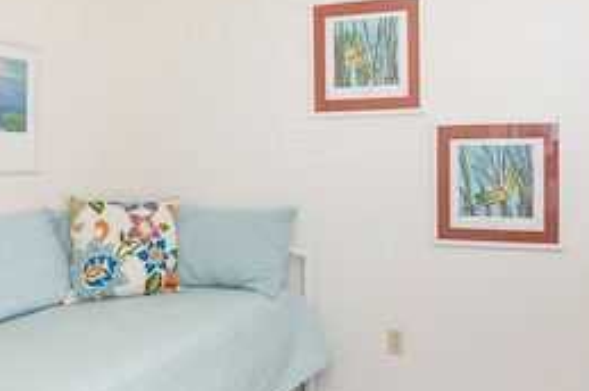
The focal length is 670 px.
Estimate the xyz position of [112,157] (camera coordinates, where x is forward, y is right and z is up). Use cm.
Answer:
(345, -91, 20)

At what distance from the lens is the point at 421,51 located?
2.85 m

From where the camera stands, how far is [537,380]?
279cm

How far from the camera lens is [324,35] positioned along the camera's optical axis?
3.01m

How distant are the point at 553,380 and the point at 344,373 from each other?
90cm

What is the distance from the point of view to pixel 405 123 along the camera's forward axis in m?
2.91

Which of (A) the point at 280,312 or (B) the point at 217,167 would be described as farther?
(B) the point at 217,167

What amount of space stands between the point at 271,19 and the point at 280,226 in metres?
0.98

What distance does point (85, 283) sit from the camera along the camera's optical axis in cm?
278

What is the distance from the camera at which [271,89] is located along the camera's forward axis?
3.15 meters

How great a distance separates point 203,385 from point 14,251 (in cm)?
94

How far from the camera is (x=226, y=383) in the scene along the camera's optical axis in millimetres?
2351

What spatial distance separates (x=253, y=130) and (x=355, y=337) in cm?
106

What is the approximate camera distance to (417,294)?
296cm

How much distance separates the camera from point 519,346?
281 cm

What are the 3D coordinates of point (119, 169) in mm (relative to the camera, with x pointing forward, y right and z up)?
(3488, -888, 148)

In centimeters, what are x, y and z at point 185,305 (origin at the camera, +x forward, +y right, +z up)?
(260, -40, -40)

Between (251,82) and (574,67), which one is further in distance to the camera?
(251,82)

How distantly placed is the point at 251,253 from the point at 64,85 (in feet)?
3.87

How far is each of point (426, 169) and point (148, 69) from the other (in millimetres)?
1520
